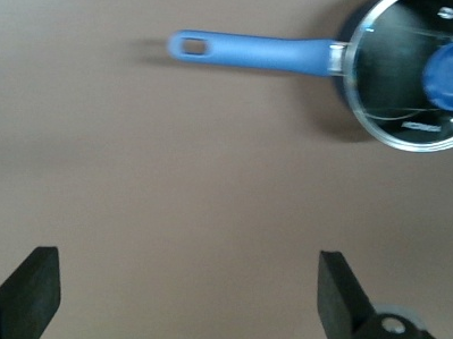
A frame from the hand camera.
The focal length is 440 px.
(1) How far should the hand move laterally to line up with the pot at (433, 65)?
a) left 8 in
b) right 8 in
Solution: b)
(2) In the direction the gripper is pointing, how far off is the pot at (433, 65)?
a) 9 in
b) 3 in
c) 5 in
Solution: a)
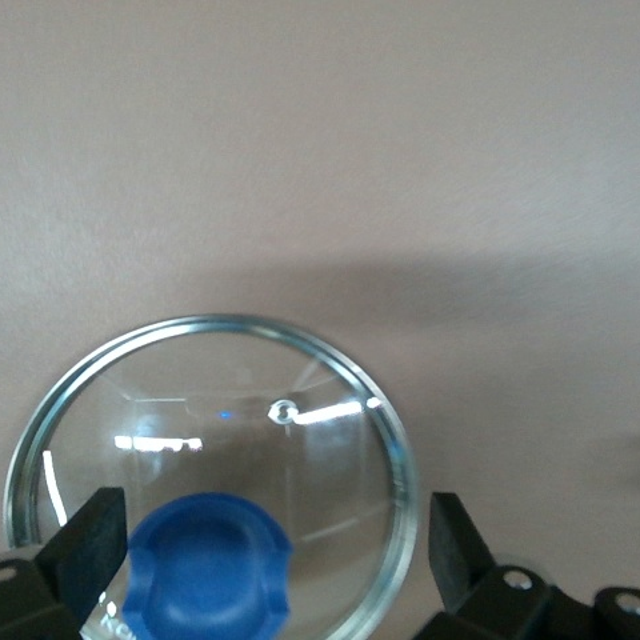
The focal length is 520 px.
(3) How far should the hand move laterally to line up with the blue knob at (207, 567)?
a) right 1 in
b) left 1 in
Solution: b)
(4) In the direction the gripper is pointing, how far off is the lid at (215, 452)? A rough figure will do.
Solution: 2 in
